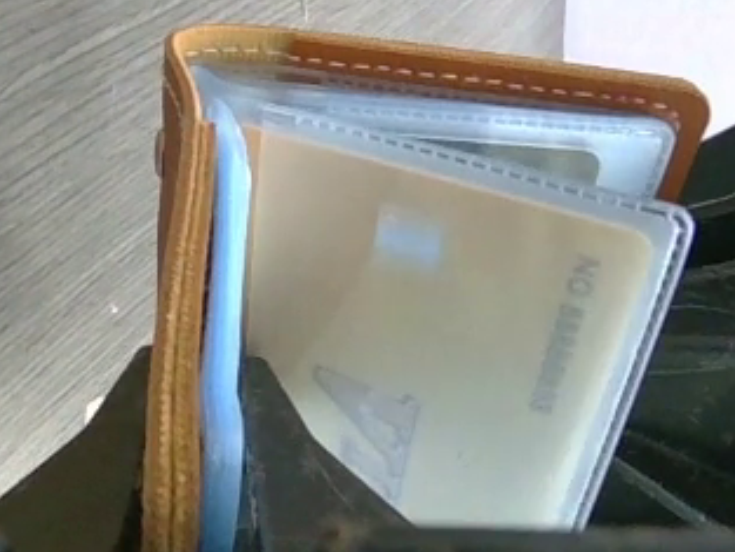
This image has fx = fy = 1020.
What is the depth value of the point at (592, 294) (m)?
0.121 meters
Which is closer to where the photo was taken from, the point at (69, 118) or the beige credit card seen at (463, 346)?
The beige credit card seen at (463, 346)
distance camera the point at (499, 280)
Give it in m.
0.122 meters
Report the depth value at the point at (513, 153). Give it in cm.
13.8 centimeters
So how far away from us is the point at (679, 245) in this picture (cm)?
12.0 centimeters
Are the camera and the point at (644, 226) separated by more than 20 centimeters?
No
